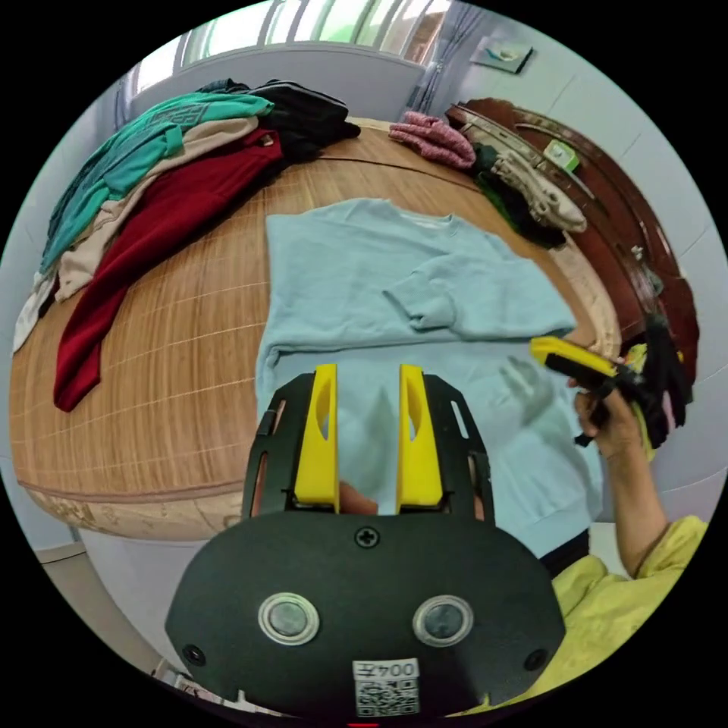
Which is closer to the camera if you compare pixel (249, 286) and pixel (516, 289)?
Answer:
It looks like pixel (249, 286) is nearer.
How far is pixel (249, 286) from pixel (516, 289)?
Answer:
~63.4 cm
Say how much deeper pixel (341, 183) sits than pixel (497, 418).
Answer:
Something like 13.9 cm.
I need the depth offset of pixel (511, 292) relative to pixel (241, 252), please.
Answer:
Roughly 13.5 cm farther from the camera.
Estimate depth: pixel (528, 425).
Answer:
The depth is 35.8 cm.
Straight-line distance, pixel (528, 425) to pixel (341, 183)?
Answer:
77.1 cm
